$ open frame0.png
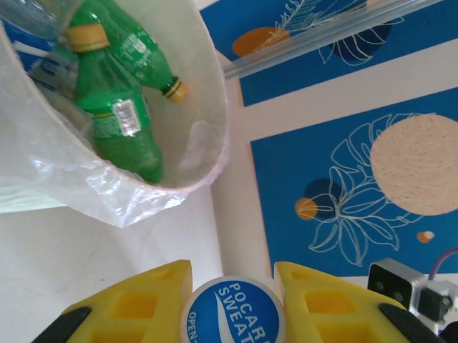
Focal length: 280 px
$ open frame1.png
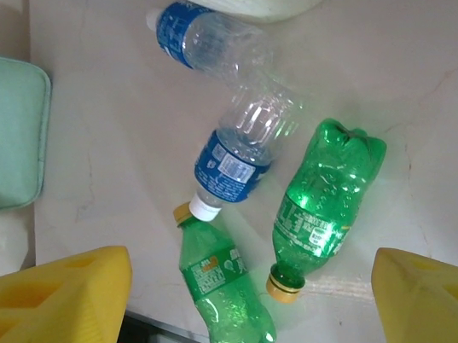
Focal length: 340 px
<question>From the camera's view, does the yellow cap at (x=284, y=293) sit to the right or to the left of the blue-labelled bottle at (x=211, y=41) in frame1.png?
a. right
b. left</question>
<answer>a</answer>
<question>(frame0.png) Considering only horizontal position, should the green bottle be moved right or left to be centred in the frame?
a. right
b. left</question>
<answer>a</answer>
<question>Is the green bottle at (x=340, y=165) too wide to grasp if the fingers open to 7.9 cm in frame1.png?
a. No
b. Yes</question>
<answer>a</answer>
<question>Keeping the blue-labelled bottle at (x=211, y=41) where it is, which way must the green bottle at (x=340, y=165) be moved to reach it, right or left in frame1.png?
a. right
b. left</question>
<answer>b</answer>
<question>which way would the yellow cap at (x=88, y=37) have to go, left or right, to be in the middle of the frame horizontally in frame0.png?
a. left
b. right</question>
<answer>b</answer>
